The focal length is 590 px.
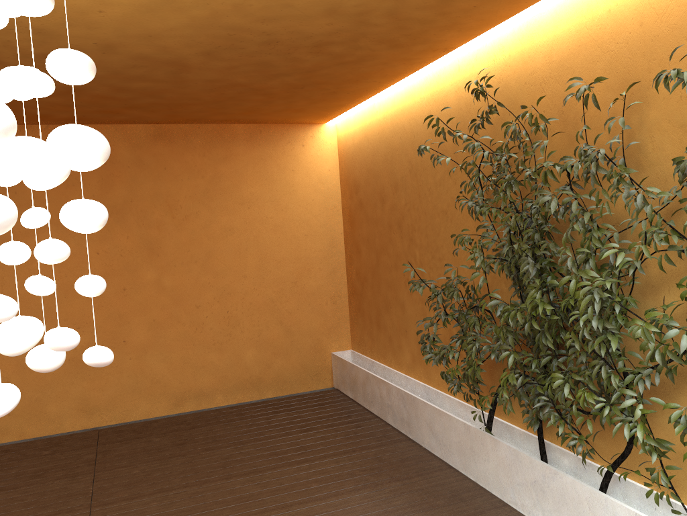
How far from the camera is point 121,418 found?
6.03 meters

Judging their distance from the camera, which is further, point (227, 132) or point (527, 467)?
point (227, 132)

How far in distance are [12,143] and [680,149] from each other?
2.67 metres

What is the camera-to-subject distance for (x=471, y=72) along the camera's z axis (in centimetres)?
419

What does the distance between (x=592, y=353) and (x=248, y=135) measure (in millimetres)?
4440

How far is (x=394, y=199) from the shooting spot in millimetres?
5508

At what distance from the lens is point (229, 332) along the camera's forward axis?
6401mm

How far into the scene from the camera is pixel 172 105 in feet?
17.3

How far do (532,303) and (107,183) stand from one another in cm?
453

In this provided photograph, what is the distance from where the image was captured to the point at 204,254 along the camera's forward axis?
628cm

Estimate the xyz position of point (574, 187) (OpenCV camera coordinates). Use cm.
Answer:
(130, -40, 334)

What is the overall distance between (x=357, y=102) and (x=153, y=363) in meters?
3.35

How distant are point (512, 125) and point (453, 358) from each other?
60.5 inches

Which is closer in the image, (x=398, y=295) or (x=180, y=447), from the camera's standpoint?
(x=180, y=447)

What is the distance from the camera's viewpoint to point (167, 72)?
4202 mm

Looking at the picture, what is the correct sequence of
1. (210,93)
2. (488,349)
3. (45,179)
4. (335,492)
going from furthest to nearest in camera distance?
(210,93)
(335,492)
(488,349)
(45,179)

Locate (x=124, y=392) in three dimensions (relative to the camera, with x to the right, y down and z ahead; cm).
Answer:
(-222, 137, 604)

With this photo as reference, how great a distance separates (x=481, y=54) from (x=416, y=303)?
2180 mm

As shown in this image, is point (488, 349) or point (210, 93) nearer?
point (488, 349)

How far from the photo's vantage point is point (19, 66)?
167 cm

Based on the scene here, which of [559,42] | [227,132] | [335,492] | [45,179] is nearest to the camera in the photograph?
[45,179]

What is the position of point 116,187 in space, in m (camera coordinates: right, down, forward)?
(-2.28, -0.70, 5.96)

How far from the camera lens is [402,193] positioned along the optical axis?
211 inches
